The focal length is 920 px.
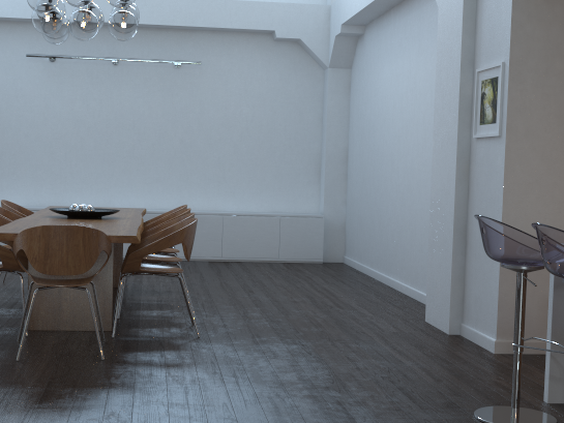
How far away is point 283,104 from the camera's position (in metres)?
12.2

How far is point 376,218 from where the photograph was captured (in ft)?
34.4

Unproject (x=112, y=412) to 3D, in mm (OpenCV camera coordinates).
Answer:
(-829, 980, 4447)

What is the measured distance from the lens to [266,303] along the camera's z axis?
8230 mm

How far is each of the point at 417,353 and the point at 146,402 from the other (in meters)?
2.23

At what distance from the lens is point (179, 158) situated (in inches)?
475

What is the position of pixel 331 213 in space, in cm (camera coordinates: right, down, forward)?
(65, 3, 1208)

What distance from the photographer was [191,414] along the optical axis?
176 inches

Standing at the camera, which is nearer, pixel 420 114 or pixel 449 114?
pixel 449 114

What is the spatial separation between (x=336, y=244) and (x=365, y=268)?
1.30 metres

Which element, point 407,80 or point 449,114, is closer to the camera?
point 449,114

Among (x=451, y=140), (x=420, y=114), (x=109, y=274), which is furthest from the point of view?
(x=420, y=114)

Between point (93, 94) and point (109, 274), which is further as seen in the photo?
point (93, 94)

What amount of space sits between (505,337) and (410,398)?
1598mm

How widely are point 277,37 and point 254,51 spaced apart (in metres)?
0.43

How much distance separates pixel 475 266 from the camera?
672 cm

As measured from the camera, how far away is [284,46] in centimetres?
1219

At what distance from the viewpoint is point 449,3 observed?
7.16m

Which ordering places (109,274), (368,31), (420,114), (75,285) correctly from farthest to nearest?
1. (368,31)
2. (420,114)
3. (109,274)
4. (75,285)

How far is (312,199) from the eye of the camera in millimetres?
12344

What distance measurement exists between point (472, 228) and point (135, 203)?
20.3 feet

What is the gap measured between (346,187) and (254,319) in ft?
16.4

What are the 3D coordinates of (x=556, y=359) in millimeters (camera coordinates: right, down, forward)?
(1465, 792, 4942)
